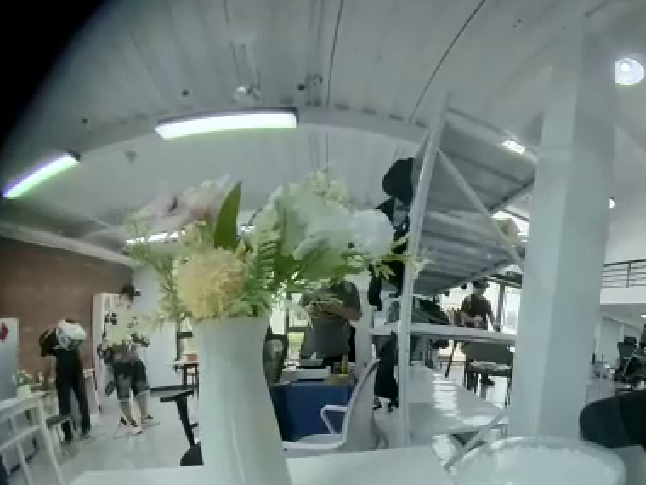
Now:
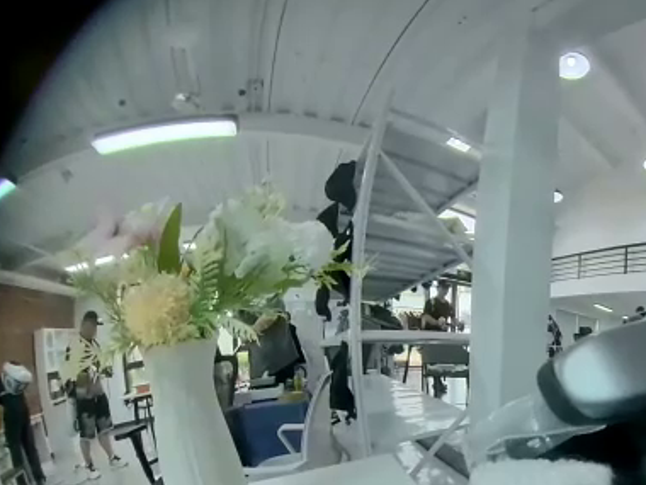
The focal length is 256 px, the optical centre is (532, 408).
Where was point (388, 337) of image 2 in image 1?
[435, 332]
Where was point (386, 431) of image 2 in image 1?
[425, 422]
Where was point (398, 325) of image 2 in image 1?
[446, 321]
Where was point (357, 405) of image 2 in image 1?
[400, 394]
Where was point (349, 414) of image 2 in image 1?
[391, 402]
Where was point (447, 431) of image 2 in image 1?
[485, 428]
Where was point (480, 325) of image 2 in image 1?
[527, 327]
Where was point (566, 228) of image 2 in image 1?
[617, 236]
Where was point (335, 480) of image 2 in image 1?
[372, 466]
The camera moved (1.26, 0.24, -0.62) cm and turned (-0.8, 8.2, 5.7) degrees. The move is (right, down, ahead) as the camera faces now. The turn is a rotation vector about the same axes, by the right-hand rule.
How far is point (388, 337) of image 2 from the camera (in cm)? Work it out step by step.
In image 1: (435, 332)
Lens distortion: too large to triangulate
Depth ~ 82.4 cm
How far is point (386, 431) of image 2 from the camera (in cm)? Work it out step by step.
In image 1: (425, 422)
Lens distortion: too large to triangulate
Depth ~ 100.6 cm
